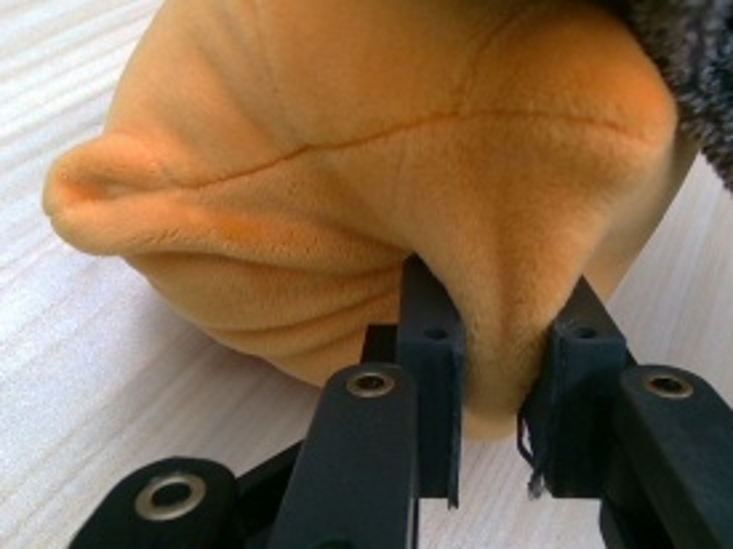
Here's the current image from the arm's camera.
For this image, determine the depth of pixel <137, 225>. 94 millimetres
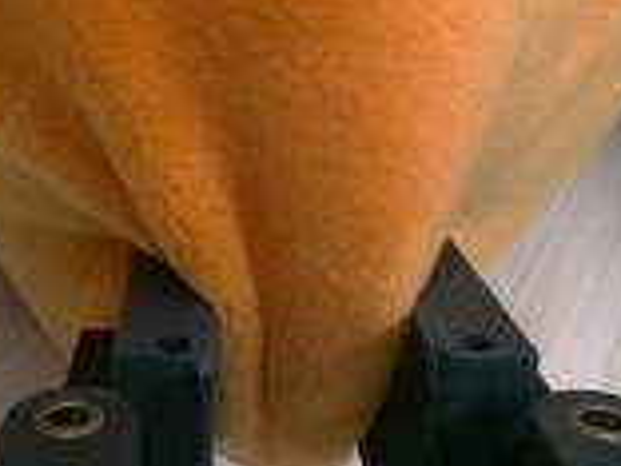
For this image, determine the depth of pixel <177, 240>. 81 millimetres
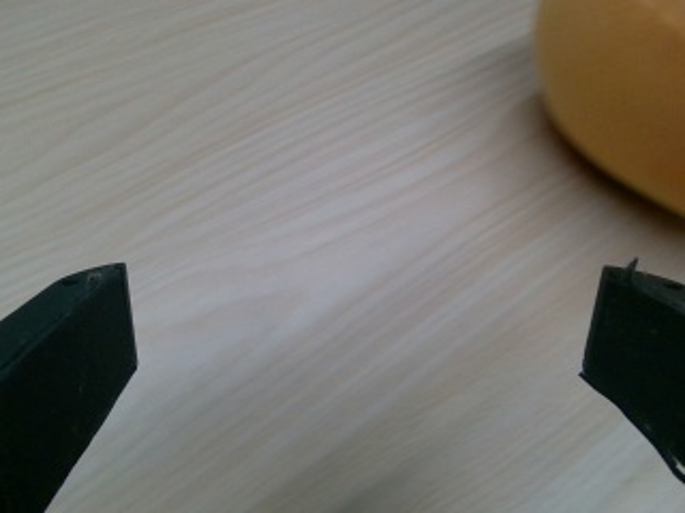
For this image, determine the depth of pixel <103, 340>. 73 millimetres
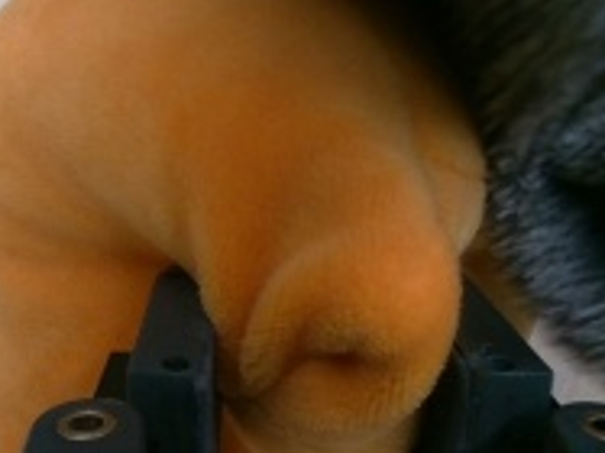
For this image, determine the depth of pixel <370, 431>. 80 millimetres
